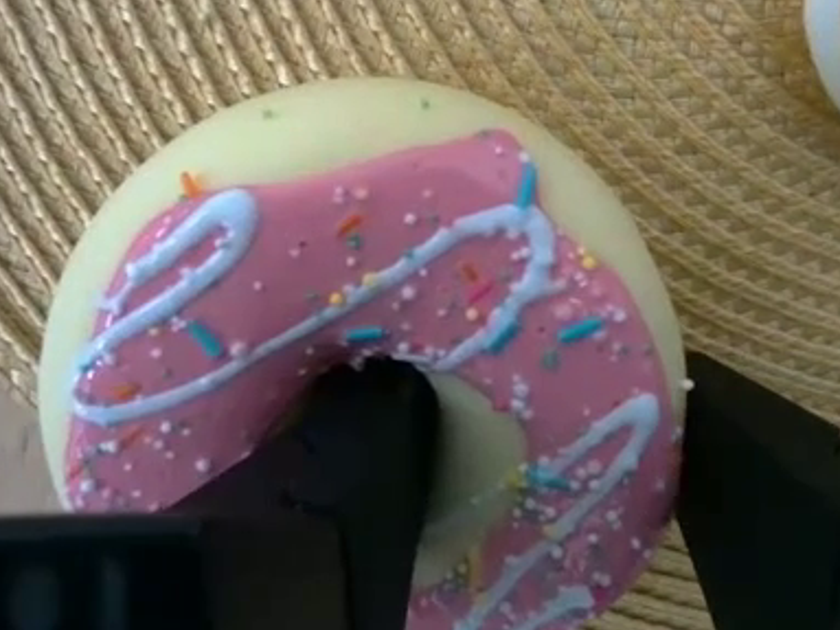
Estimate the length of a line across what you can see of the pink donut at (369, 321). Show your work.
Actual size ≈ 7.2 cm
Edge pixels: (86, 232), (679, 455)
Size in pixels = √((679 - 86)² + (455 - 232)²) = 634 px
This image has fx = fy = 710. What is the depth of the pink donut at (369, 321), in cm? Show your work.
Depth = focal length · actual size / size in pixels = 710 · 7.2 / 634 = 8.1 cm
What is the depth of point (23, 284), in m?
0.106
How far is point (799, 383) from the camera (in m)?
0.111
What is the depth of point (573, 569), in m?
0.082
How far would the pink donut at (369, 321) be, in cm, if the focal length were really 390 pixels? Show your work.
Depth = focal length · actual size / size in pixels = 390 · 7.2 / 634 = 4.4 cm
